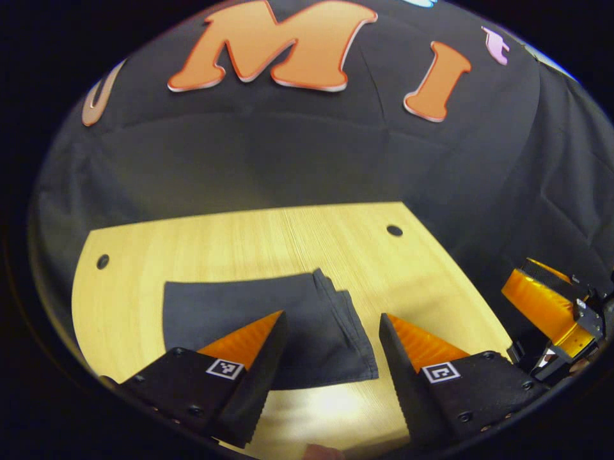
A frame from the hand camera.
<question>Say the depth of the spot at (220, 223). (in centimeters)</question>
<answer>53.3</answer>
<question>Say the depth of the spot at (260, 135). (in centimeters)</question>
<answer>42.5</answer>
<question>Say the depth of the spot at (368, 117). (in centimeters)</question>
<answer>37.0</answer>
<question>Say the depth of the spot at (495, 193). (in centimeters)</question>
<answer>45.7</answer>
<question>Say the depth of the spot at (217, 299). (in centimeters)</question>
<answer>35.1</answer>
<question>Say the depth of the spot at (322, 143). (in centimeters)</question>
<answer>43.6</answer>
